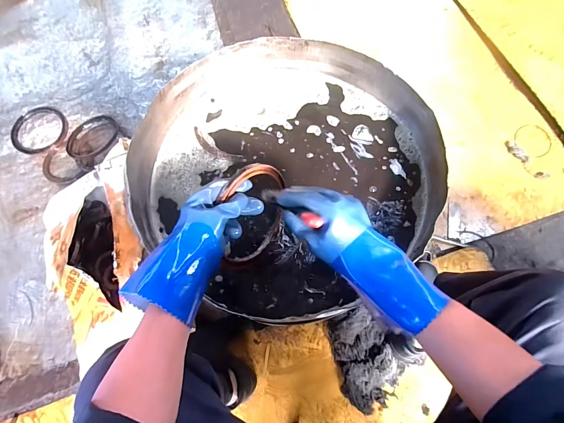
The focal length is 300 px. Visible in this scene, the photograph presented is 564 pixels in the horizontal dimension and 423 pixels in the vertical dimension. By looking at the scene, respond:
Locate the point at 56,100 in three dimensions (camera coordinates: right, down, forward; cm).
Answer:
(-73.7, -36.1, 98.0)

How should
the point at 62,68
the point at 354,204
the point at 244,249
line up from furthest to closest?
the point at 62,68, the point at 244,249, the point at 354,204

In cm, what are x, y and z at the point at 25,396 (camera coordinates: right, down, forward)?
(-61.2, 44.2, 71.5)

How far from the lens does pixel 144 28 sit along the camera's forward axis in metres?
1.072

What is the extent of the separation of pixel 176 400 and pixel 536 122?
1245 mm

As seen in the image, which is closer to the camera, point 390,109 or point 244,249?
point 244,249

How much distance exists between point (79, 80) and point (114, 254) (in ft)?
2.524

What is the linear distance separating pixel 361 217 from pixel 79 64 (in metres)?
1.155

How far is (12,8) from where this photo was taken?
3.519 ft

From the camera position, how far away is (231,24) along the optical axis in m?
1.079

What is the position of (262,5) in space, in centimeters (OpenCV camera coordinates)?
(-7.2, -76.5, 111.4)

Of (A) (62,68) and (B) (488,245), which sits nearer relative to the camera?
(B) (488,245)

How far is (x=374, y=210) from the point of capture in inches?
23.03

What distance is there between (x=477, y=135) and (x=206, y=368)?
102.3 centimetres

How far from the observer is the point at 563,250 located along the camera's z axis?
2.822ft

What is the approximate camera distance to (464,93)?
1.044m

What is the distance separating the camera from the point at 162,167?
1.985 feet

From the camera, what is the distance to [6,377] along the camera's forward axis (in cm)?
73.2

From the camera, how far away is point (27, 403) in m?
0.716

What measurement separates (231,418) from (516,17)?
1.516m

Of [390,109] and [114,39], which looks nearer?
[390,109]

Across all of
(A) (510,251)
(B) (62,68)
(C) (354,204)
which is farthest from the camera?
(B) (62,68)

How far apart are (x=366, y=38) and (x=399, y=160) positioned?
0.852m
